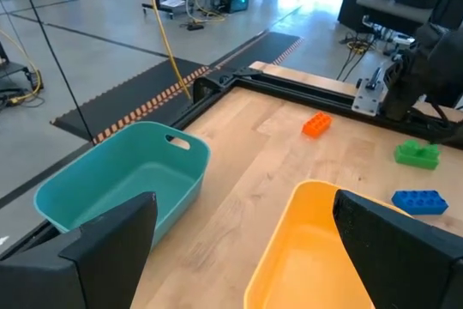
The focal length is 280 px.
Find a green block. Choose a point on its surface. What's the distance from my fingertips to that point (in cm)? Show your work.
Where the fingertips would meet: pixel (245, 205), depth ≈ 11.0 cm
Green block: pixel (417, 155), depth ≈ 49.2 cm
Ahead = object depth - fingertip depth = 49.2 - 11.0 = 38.2 cm
Right of the fingertips ≈ 34.3 cm
Down from the fingertips ≈ -2.2 cm
Total distance = √(ahead² + right² + down²) = √(38.2² + 34.3² + (-2.2)²) = 51.4 cm
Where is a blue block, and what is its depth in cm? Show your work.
Pixel: (417, 202)
Opposite edges: (420, 190), (420, 214)
Span in pixels = 214 - 190 = 24 px
Actual span ≈ 3.5 cm
Depth = focal length × actual span / span in pixels = 280 × 3.5 / 24 = 40.8 cm
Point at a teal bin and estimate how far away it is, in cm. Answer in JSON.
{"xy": [136, 164], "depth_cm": 45.6}
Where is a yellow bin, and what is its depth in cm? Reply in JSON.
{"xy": [306, 277], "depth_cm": 33.2}
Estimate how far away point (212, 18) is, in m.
4.246
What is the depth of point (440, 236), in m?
0.068
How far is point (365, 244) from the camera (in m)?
0.086
